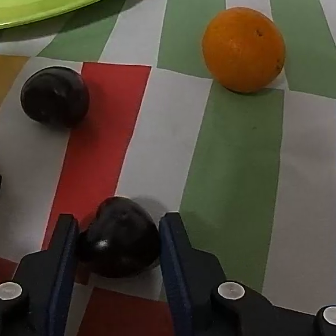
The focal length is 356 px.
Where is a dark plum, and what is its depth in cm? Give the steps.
Pixel: (53, 96)
Edges: (20, 92), (89, 100)
Size in pixels = √((89 - 20)² + (100 - 92)²) = 69 px
True size ≈ 3.1 cm
Distance = focal length · true size / size in pixels = 356 · 3.1 / 69 = 16.0 cm
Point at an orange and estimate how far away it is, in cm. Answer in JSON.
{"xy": [243, 50], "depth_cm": 14.6}
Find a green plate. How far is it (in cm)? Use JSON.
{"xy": [10, 10], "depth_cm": 21.4}
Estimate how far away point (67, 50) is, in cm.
19.6
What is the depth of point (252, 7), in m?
0.208
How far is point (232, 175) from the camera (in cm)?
14.0
